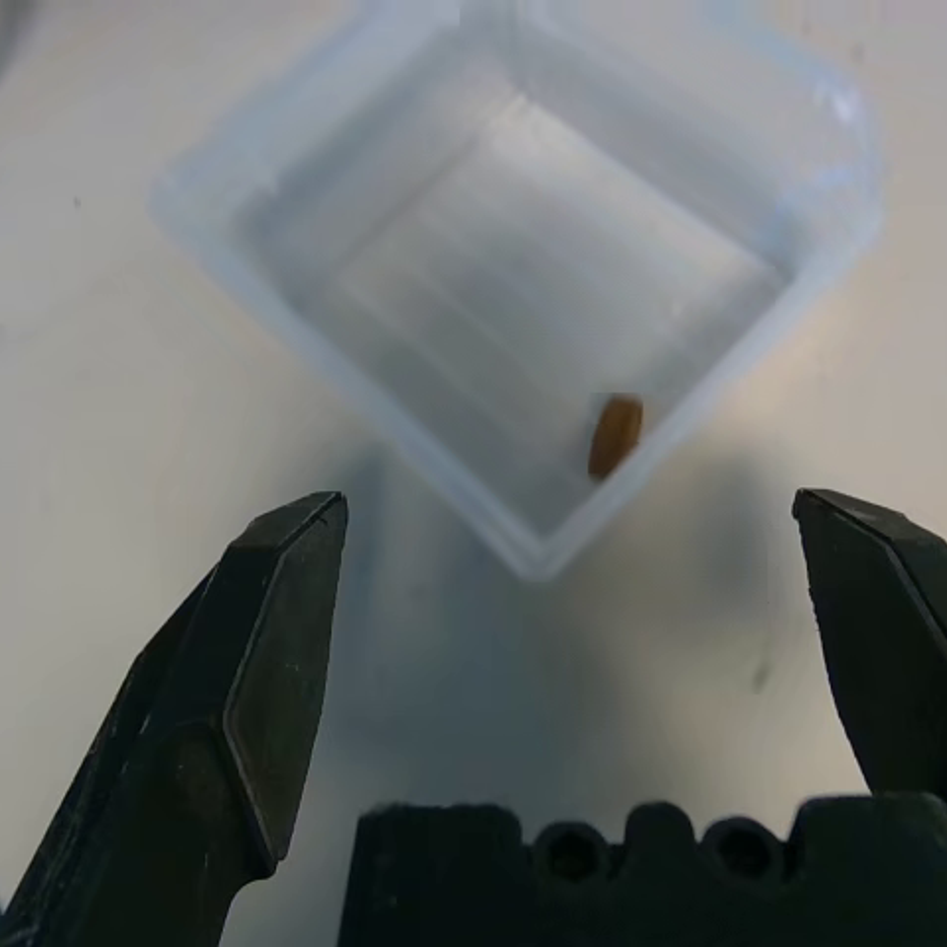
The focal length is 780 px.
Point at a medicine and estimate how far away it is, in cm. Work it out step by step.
Position in the image: (614, 435)
Edges: (604, 478), (627, 395)
Apparent size = √((627 - 604)² + (478 - 395)²) = 86 px
Physical size ≈ 1.9 cm
Depth = focal length × physical size / apparent size = 780 × 1.9 / 86 = 17.2 cm
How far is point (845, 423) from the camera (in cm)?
16.3
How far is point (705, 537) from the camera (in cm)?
16.0
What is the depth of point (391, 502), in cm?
17.3
